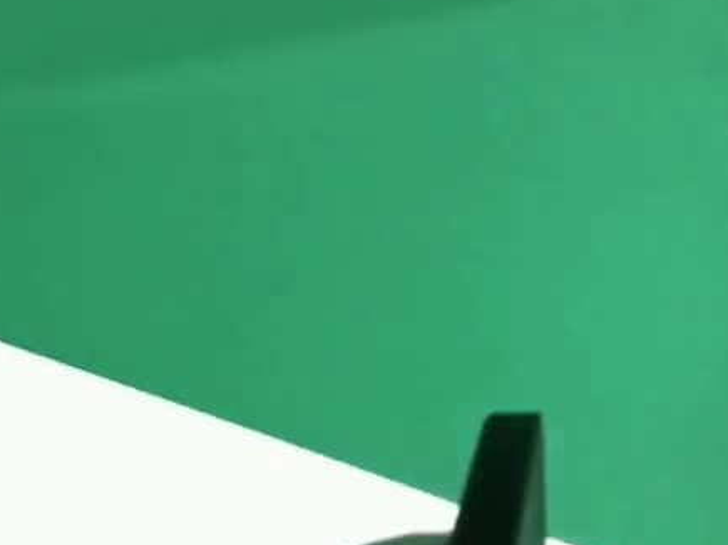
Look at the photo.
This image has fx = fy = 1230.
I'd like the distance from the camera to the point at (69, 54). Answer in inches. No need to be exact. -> 26 inches, roughly.
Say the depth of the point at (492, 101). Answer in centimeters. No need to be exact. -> It's roughly 57 centimeters from the lens.
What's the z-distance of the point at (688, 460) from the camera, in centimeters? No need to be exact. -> It's roughly 64 centimeters from the lens.
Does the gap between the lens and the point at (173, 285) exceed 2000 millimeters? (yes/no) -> no
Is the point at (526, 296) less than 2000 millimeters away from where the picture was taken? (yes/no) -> yes
